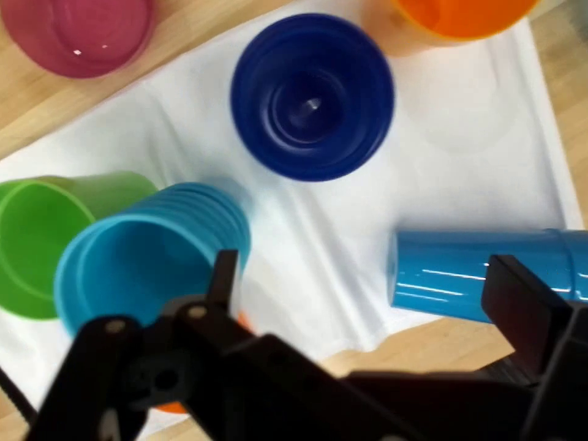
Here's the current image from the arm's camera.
* **the surface at (x=246, y=320) range from camera:** 429 mm.
* **the surface at (x=231, y=278) distance from lens:** 132 mm.
* **the surface at (x=305, y=109) depth estimate:** 381 mm.
